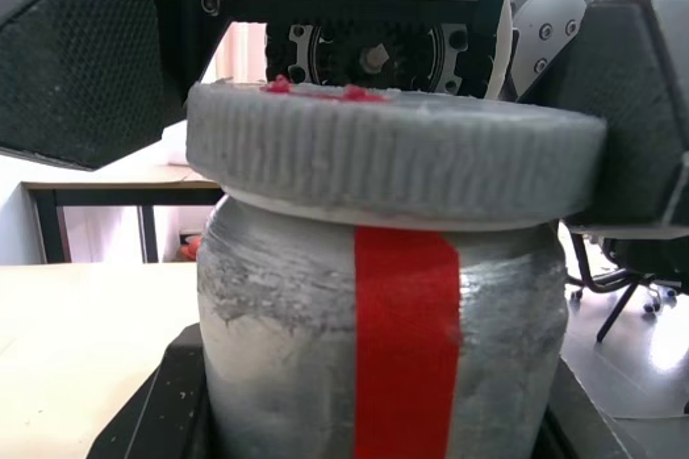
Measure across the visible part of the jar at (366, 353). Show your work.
True size ≈ 4.2 cm
Edges: (204, 347), (556, 360)
Apparent size = √((556 − 204)² + (360 − 347)²) = 352 px
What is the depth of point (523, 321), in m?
0.057
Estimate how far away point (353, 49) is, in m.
0.118
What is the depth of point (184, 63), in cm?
11.0
